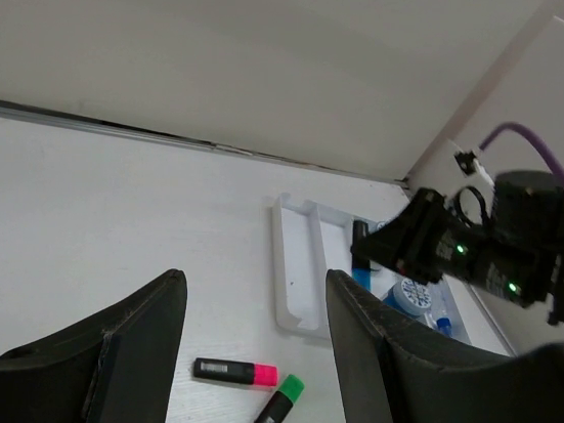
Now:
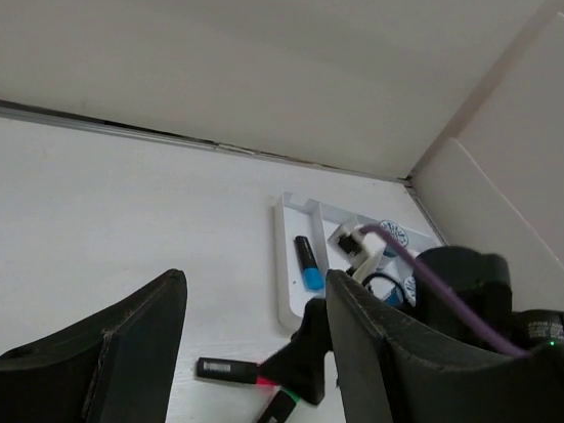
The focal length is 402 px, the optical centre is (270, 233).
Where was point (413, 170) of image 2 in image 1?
[410, 172]
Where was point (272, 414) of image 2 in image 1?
[269, 414]
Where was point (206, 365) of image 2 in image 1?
[203, 365]
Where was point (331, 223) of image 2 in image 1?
[328, 224]
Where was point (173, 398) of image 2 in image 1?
[170, 399]
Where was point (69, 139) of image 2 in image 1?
[66, 139]
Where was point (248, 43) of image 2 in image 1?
[246, 44]
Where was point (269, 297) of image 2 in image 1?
[266, 298]
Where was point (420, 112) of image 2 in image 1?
[417, 113]
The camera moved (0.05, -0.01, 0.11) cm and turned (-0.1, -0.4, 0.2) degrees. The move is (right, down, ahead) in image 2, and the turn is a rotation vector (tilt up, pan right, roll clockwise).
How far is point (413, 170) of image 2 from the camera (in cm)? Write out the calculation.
In image 1: (410, 172)
Lens distortion: small
With the camera's turn undone = (410, 172) rotated by (0.1, 0.4, -0.2) degrees = (413, 171)
Shift in y = 171 − 170 = 1 px, too small to triangulate
Depth by eye ≈ 109.7 cm
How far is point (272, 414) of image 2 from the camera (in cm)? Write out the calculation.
In image 1: (269, 414)
Lens distortion: small
With the camera's turn undone = (269, 414) rotated by (0.1, 0.4, -0.2) degrees = (272, 413)
Shift in y = 413 − 414 = -1 px, too small to triangulate
Depth by eye ≈ 46.4 cm
